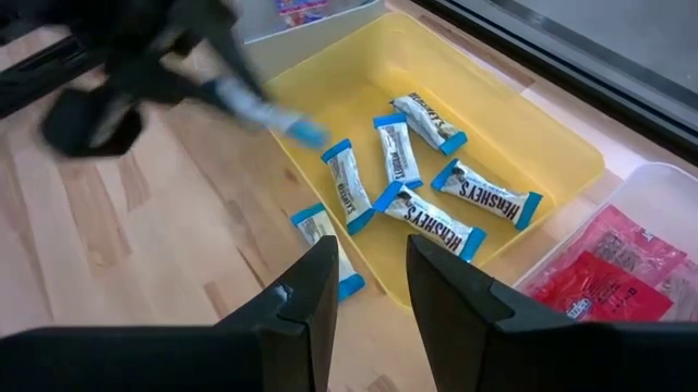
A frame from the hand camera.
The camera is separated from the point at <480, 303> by 2.6 in.
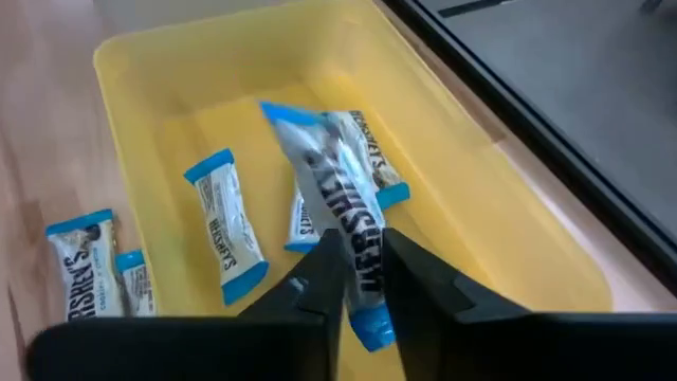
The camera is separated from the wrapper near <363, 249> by 4.2 in.
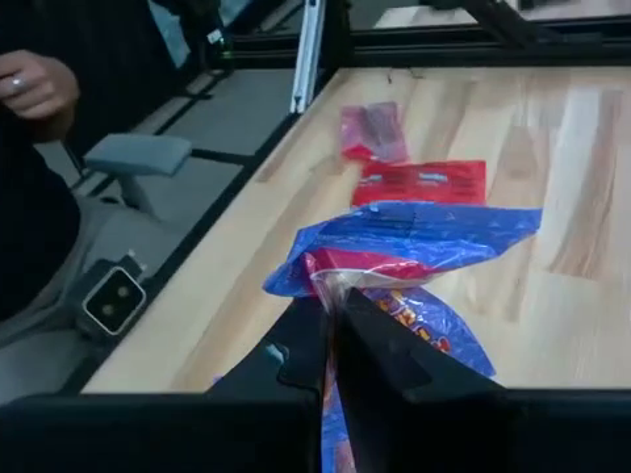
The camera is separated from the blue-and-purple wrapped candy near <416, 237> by 4.2 in.
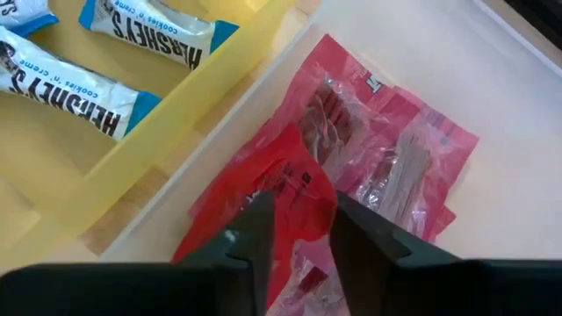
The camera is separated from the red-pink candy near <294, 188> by 4.1 in.
